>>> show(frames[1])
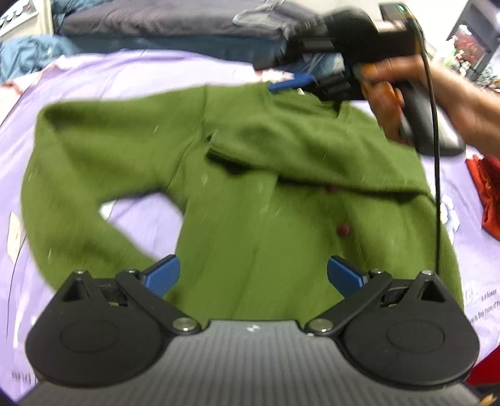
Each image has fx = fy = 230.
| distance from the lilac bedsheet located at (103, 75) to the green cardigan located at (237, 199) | 40.4 cm. |
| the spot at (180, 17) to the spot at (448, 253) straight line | 111.5 cm. |
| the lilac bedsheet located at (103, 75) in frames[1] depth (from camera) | 35.7 cm. |
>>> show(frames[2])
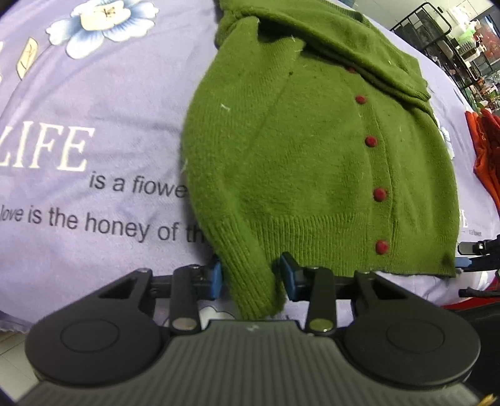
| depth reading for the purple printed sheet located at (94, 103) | 15.5 cm. |
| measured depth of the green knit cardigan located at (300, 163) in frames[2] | 20.9 cm. |
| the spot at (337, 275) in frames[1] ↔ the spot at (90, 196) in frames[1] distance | 23.6 cm. |
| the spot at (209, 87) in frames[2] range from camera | 17.2 cm. |
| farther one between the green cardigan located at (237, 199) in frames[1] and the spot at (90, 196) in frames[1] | The green cardigan located at (237, 199) in frames[1]. |
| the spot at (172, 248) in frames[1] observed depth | 23.4 cm. |
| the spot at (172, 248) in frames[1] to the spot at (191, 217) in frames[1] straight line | 4.3 cm. |
